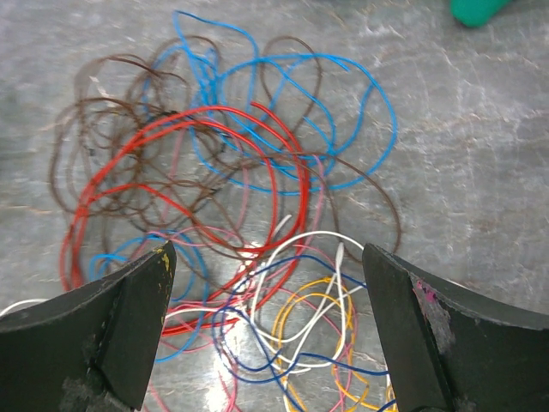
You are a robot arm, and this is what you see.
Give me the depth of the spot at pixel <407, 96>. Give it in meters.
about 0.268 m
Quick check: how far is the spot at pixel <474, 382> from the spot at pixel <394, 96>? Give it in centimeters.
about 24.4 cm
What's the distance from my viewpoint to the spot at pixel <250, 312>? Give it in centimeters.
about 26.3 cm
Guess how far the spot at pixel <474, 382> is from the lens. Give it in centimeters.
about 6.9 cm
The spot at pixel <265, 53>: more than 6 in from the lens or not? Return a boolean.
true
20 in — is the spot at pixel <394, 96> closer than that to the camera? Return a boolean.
true
